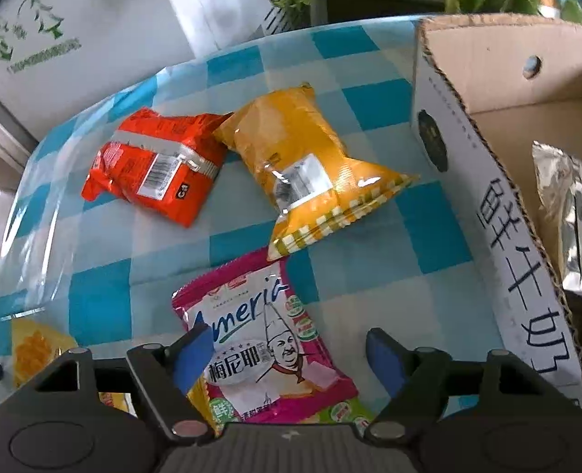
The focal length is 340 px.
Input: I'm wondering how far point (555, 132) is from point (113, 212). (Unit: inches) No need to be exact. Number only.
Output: 13
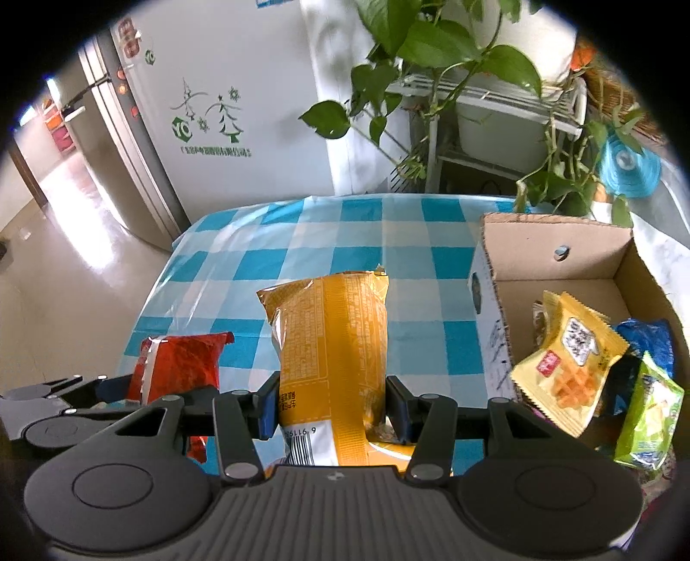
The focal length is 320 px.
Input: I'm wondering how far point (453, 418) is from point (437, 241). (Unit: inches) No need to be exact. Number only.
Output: 12
